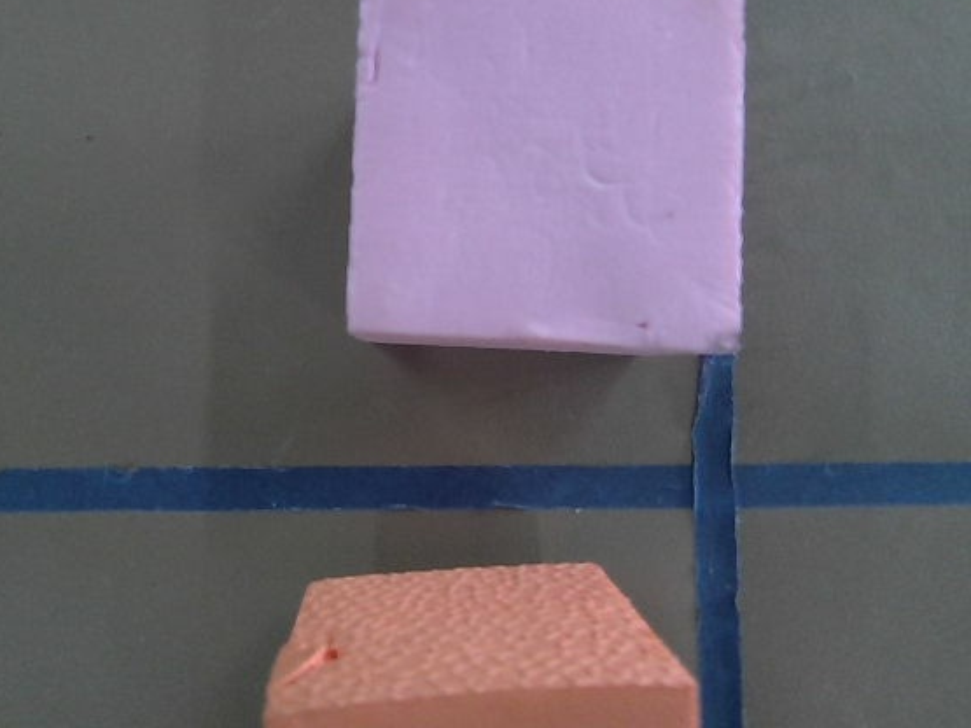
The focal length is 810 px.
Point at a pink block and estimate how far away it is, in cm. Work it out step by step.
Position in the image: (548, 142)
Endpoints: (353, 153), (741, 169)
Apparent span = √((741 − 353)² + (169 − 153)²) = 388 px
True span ≈ 6.1 cm
Distance from the camera = focal length × true span ÷ apparent span = 810 × 6.1 ÷ 388 = 12.7 cm
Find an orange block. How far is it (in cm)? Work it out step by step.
Position in the image: (529, 644)
Endpoints: (286, 645), (663, 645)
Apparent span = 663 − 286 = 377 px
True span ≈ 5.7 cm
Distance from the camera = focal length × true span ÷ apparent span = 810 × 5.7 ÷ 377 = 12.2 cm
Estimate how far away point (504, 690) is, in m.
0.109
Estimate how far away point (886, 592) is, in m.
0.182
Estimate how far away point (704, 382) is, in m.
0.185
